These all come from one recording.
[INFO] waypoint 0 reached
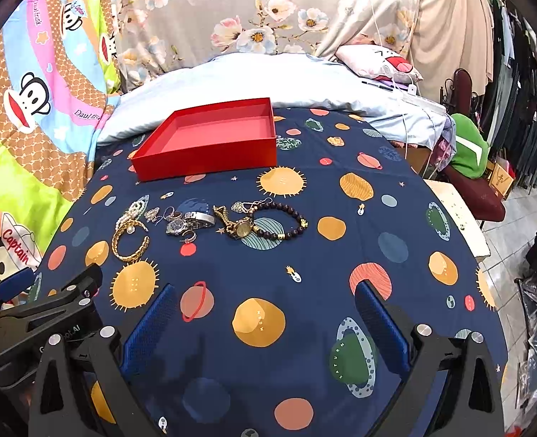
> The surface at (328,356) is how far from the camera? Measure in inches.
6.1 inches
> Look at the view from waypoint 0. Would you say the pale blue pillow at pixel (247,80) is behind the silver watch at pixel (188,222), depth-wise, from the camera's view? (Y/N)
Y
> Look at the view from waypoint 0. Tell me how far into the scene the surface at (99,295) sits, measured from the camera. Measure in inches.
7.6 inches
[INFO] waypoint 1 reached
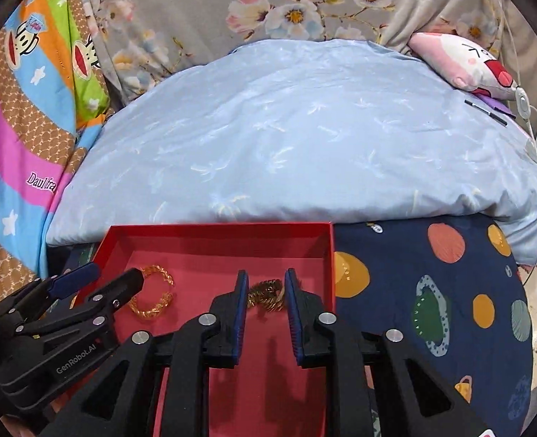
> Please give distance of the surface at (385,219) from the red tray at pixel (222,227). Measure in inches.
5.9 inches
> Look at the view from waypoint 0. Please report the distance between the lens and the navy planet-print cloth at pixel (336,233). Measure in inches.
9.6 inches
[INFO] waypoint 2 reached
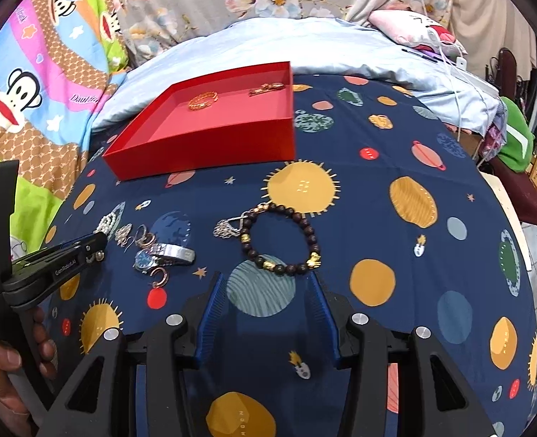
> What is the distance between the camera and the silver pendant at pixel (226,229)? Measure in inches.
7.3 inches
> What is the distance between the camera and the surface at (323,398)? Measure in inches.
3.9 inches
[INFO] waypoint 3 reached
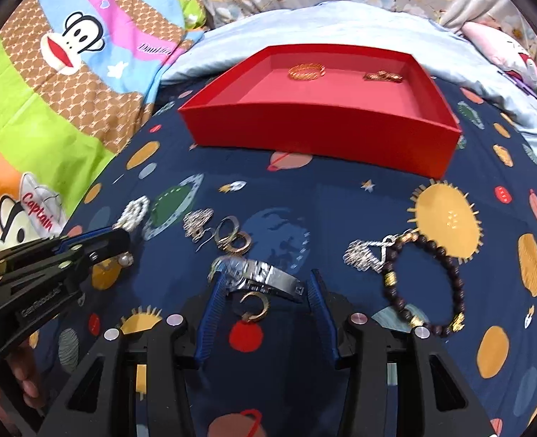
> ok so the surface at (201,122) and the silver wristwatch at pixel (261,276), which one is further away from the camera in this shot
The surface at (201,122)
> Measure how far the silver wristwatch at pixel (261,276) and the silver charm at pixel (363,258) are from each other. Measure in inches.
2.5 inches
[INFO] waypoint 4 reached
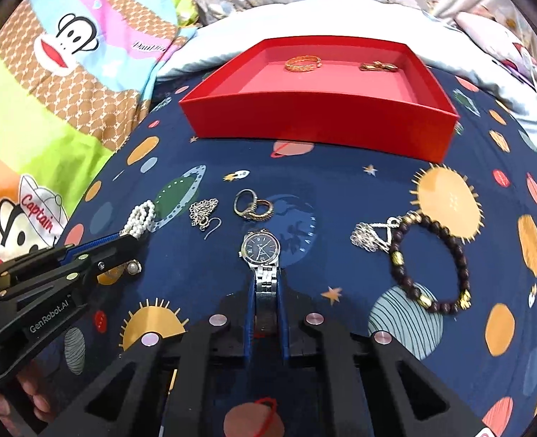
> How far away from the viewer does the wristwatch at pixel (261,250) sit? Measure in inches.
5.3 inches
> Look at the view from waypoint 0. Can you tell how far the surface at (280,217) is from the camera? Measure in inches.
10.5 inches
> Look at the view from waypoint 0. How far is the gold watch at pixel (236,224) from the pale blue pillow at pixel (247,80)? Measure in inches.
27.6 inches
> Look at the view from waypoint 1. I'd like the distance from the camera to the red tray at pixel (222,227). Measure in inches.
7.0 inches
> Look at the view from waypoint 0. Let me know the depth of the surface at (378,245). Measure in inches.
9.0 inches
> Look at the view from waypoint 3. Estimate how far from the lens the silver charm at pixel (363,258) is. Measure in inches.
4.9 inches
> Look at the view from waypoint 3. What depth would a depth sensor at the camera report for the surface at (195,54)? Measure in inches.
16.6 inches
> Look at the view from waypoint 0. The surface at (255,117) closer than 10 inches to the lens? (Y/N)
N
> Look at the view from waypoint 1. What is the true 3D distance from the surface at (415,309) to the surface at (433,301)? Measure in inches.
0.8 inches
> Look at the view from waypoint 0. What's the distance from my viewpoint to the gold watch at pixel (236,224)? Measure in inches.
9.4 inches
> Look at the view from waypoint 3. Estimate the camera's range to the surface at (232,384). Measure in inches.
3.8 inches
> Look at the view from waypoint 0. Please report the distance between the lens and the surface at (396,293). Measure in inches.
7.3 inches
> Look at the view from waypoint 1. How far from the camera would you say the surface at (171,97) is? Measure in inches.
21.8 inches
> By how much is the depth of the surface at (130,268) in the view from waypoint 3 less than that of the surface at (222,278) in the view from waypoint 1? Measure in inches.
1.7 inches
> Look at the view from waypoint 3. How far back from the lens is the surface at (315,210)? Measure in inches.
5.9 inches
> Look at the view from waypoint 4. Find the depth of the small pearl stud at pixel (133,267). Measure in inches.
5.5 inches
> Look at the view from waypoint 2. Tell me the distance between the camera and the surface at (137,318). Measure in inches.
5.8 inches
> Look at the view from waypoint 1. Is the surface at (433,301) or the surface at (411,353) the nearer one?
The surface at (411,353)
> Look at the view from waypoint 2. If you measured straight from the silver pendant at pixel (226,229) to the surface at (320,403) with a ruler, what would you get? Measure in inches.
6.0 inches
